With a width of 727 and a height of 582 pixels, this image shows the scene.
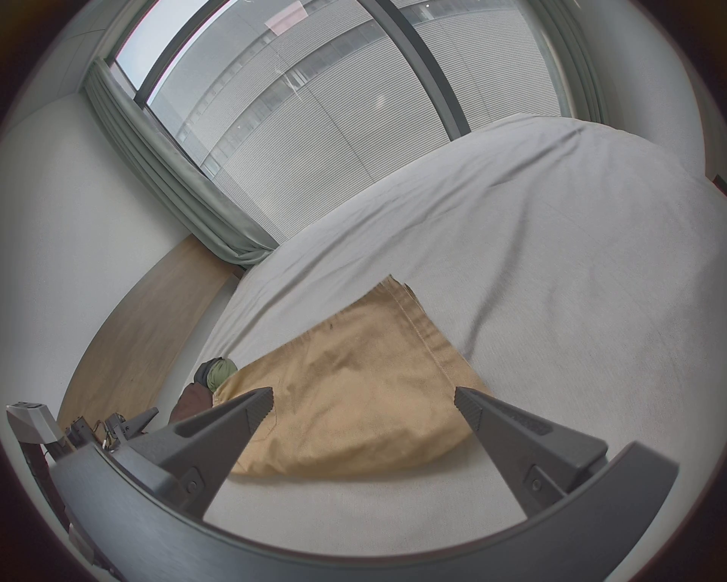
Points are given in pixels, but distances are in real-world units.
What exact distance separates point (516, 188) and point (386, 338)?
0.387m

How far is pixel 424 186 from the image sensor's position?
21.21 inches

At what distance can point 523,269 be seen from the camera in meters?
0.202

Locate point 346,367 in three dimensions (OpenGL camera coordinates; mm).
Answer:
(-22, -103, -255)

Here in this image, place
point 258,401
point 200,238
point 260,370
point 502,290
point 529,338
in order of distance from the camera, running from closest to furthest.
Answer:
point 258,401, point 529,338, point 502,290, point 260,370, point 200,238

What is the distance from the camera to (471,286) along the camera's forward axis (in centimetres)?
23.6

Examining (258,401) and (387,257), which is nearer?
(258,401)

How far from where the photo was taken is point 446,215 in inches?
14.63

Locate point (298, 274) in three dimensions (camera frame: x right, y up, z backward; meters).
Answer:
(-0.205, 0.054, -0.604)

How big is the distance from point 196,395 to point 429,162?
1.149 meters

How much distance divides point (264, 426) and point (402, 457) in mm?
228

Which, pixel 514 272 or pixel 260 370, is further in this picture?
pixel 260 370

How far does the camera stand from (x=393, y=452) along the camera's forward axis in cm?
13.6

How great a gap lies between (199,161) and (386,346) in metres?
1.574

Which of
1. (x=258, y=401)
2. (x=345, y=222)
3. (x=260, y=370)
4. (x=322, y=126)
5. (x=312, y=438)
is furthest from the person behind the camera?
(x=322, y=126)

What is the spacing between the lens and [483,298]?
0.703ft

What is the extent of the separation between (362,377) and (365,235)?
1.290ft

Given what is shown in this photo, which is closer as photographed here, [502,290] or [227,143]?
[502,290]

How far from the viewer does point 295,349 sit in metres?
0.337

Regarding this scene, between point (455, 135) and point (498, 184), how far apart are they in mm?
783

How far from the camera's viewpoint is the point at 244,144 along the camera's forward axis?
0.885 m

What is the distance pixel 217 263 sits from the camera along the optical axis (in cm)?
110.9

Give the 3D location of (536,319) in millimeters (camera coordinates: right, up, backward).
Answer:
(179, -30, -159)
